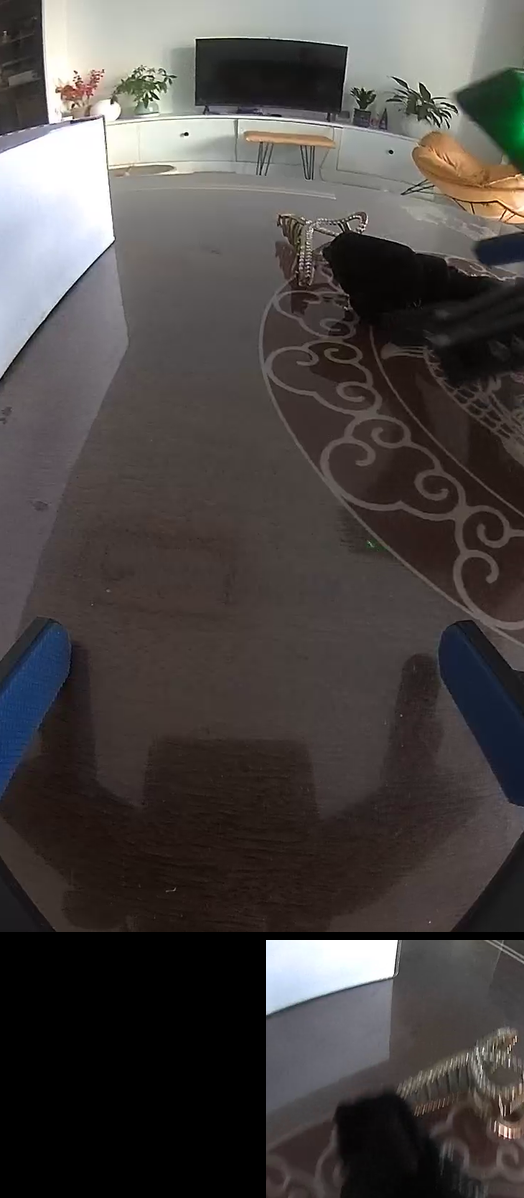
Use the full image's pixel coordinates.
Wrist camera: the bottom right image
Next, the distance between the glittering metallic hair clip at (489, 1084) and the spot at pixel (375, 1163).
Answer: 6.8 cm
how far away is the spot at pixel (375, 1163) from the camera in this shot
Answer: 9.6 cm
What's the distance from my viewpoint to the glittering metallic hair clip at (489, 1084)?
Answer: 13.5 cm
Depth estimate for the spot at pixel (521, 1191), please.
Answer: 12.4 cm
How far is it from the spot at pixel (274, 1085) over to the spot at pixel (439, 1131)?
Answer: 10.2 cm
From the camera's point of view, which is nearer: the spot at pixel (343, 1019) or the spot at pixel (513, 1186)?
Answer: the spot at pixel (513, 1186)
